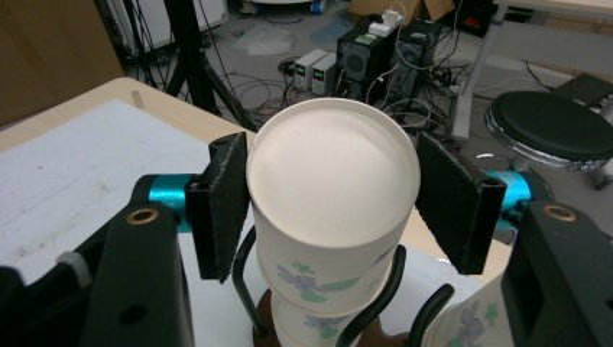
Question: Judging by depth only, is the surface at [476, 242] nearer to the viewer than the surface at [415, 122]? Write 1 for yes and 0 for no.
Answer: 1

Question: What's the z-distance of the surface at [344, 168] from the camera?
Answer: The distance from the camera to the surface at [344, 168] is 9.8 cm.

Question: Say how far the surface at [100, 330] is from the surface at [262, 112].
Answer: Measured point to point, the surface at [100, 330] and the surface at [262, 112] are 165.8 cm apart.

